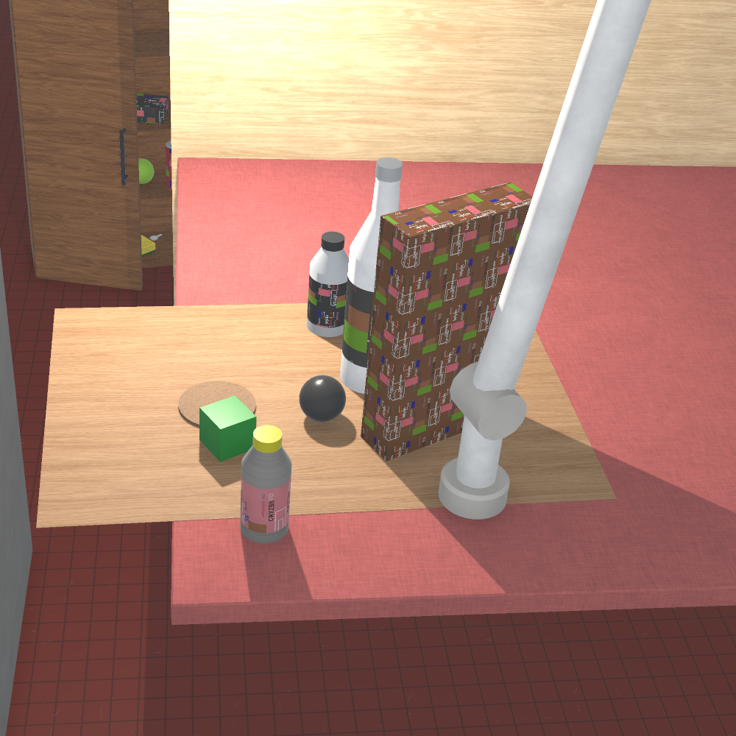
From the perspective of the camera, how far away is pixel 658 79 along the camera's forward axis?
2.095 meters

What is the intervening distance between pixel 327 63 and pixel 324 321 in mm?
562

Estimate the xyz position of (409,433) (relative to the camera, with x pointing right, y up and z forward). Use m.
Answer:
(0.049, -0.077, 1.453)

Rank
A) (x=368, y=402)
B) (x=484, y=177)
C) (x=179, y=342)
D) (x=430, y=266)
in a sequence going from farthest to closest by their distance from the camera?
(x=484, y=177)
(x=179, y=342)
(x=368, y=402)
(x=430, y=266)

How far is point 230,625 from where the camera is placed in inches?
95.67

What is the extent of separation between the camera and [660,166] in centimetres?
218.6

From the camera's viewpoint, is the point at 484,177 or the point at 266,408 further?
the point at 484,177

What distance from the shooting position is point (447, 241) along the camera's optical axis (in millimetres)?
1320

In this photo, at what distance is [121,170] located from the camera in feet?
10.371

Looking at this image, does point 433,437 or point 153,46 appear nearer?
point 433,437

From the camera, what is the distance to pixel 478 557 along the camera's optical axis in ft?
4.379

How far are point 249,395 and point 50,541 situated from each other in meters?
1.212

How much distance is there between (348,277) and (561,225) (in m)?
0.363

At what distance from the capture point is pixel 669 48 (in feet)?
6.774

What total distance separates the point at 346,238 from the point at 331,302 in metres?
0.282

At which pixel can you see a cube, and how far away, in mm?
(227, 427), 1410 mm

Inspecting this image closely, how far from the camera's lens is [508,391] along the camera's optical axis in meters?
1.300

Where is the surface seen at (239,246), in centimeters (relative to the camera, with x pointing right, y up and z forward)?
(-19.1, 18.1, 184.5)
